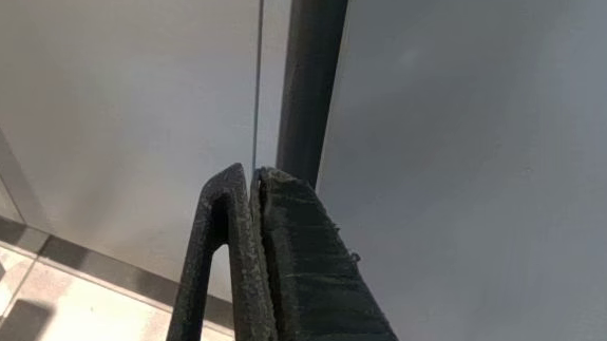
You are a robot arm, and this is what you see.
### Looking at this photo, is the point at (192,164) farther from the camera than the point at (376,185)?
Yes.

### Which object lies further away from the lens, the point at (582,289) or the point at (238,135)? Tell me briefly.
the point at (238,135)

### Tell me the distance from the viewpoint to the point at (395,107). Tell me briefly.
Somewhere near 34.0 centimeters.

### Tell me how far into the scene the point at (79,38) sits, measured from the camera. Answer in a sentence.
It's roughly 50.0 centimeters from the lens.

### Kindly provide the distance between the point at (395,107) and the point at (88,97). Tell me briefly.
Roughly 31.3 centimeters.

### Tell me if the point at (88,97) is nearer to the camera than 30 centimeters.
No.

### For the log: distance between the point at (376,185) and the point at (79,38)? Tell me briefly.
roughly 25.8 centimeters

